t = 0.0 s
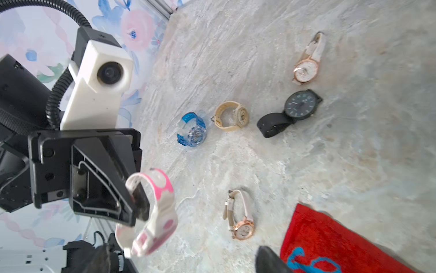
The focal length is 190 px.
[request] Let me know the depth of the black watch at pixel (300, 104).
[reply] 29.7 centimetres or so.
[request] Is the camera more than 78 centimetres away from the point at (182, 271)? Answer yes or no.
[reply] No
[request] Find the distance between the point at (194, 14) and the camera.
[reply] About 60.4 centimetres.
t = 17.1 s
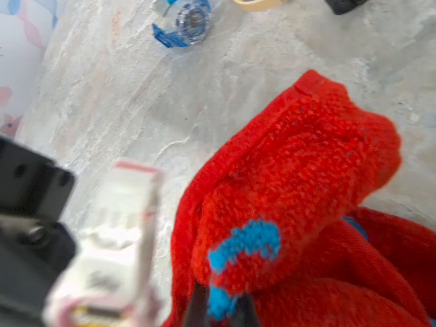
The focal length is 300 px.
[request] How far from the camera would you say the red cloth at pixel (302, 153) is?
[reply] 8.5 centimetres, roughly.
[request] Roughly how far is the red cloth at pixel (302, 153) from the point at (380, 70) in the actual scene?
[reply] Close to 16.8 centimetres.
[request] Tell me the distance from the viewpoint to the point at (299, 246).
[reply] Somewhere near 8.4 centimetres.
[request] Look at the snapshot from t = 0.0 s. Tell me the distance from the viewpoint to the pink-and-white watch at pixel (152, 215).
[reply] About 10.8 centimetres from the camera.
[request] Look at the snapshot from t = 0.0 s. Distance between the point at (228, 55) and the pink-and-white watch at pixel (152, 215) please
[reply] Best guess: 39.9 centimetres.
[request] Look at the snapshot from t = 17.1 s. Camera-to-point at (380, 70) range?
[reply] Close to 21.0 centimetres.
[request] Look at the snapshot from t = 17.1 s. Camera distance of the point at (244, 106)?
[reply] The camera is 27.7 centimetres from the point at (244, 106).
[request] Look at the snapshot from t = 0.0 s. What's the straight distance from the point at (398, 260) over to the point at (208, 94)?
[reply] It comes to 36.5 centimetres.
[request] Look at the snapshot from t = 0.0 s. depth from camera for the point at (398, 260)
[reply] 20.5 centimetres, roughly.
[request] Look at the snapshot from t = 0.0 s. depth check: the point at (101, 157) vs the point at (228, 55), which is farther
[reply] The point at (228, 55) is further.
